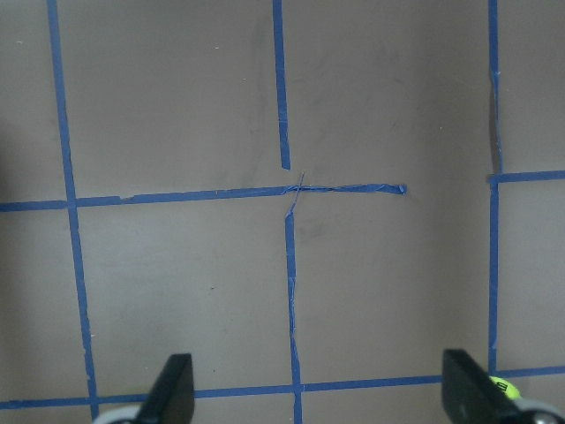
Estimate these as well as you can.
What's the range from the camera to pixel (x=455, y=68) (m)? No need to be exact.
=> ~0.46 metres
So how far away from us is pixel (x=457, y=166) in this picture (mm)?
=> ~473 millimetres
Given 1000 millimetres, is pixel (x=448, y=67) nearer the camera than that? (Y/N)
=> Y
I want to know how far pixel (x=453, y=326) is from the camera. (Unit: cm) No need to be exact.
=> ~50 centimetres
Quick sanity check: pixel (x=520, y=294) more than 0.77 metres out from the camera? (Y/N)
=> N
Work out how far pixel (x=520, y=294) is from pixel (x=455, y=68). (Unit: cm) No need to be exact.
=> ~28 centimetres
